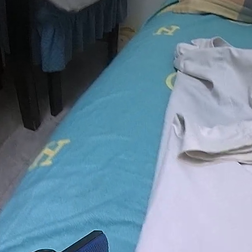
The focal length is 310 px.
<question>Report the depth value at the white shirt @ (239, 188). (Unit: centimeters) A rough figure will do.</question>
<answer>25 cm or so.</answer>
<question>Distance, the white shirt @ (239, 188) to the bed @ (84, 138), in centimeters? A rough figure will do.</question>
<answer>About 18 cm.</answer>
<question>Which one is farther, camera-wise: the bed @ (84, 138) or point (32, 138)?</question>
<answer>I'd go with point (32, 138).</answer>
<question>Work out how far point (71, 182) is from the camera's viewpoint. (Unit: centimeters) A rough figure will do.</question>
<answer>Roughly 30 cm from the viewpoint.</answer>
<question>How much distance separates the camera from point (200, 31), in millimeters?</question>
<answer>Looks like 596 mm.</answer>
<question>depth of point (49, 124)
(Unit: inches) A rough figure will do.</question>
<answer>I'd estimate 39 in.</answer>
